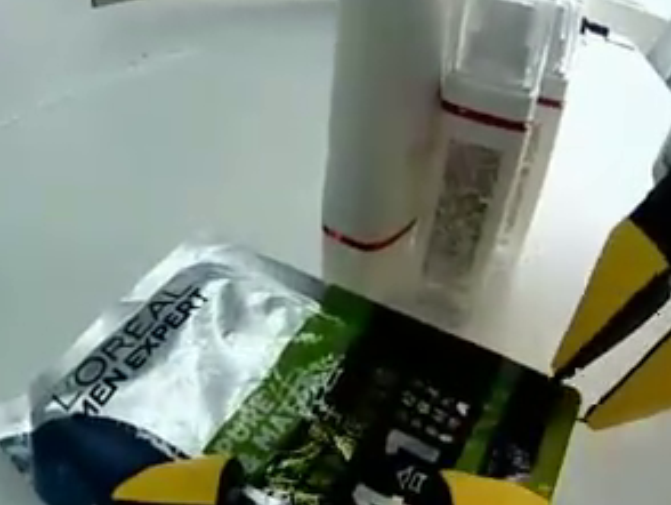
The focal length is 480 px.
Query: Distance between the spot at [487, 250] and the spot at [498, 332] please
Answer in centimeters. Tell me briefly.
Result: The distance is about 4.0 centimeters.
Query: So how far away from us is the spot at [471, 257] in this picture? Answer in centimeters. Tell me briefly.
Result: Close to 15.7 centimeters.
Query: Camera-to-spot at [434, 179] range? Answer in centimeters. Tell me briefly.
Result: That's 14.7 centimeters.
